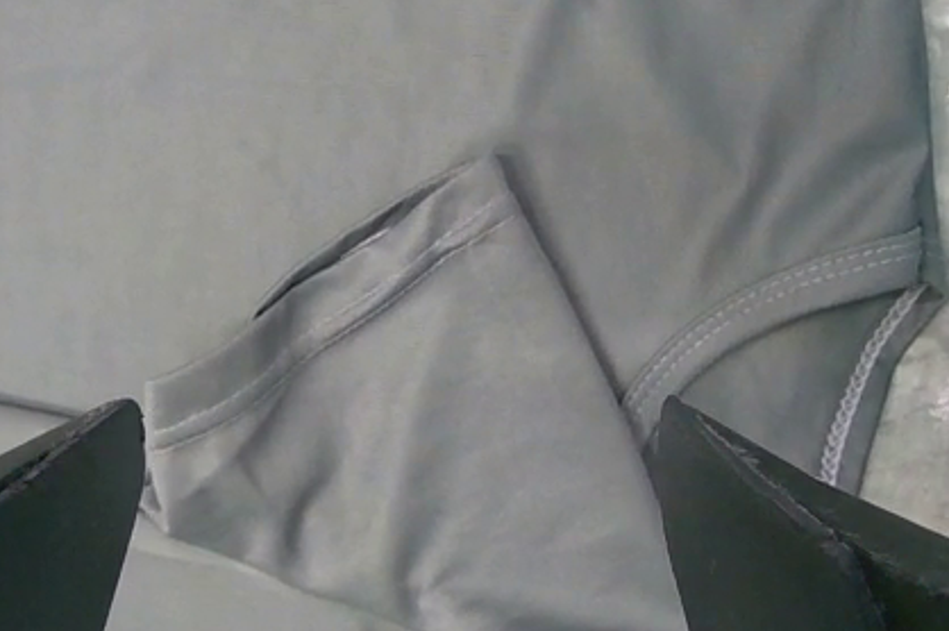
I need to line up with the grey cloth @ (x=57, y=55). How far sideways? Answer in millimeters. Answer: 112 millimeters to the left
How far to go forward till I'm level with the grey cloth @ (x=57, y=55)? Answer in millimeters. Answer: 158 millimeters
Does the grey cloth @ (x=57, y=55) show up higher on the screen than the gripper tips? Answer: yes
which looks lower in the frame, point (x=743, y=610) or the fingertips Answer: point (x=743, y=610)
